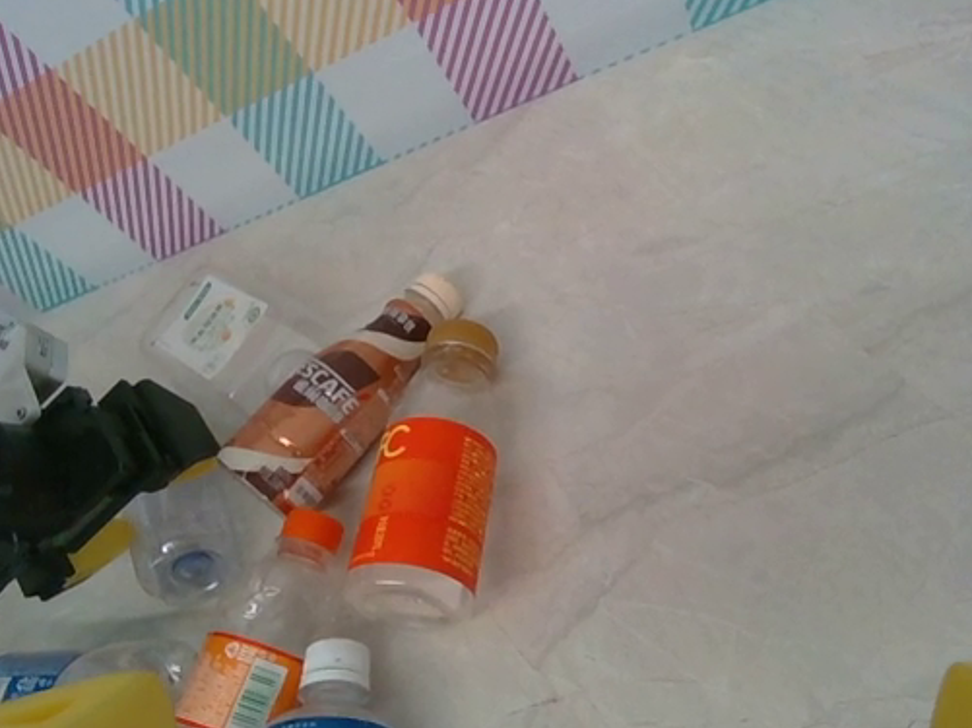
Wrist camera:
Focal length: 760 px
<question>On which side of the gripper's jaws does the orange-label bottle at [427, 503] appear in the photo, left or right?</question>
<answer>left</answer>
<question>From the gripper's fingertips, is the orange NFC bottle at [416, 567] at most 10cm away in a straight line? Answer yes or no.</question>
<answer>No.</answer>
